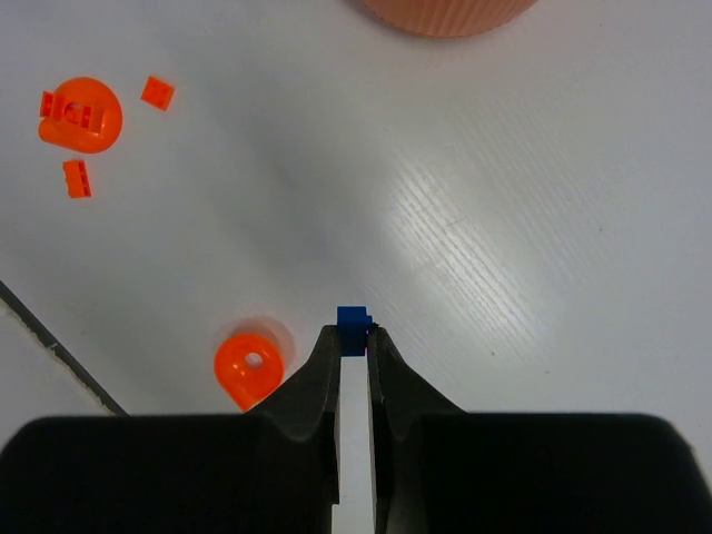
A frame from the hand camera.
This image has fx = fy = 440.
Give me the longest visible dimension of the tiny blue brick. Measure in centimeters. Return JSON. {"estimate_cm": 1.6}
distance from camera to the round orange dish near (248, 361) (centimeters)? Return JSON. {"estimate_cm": 29.7}
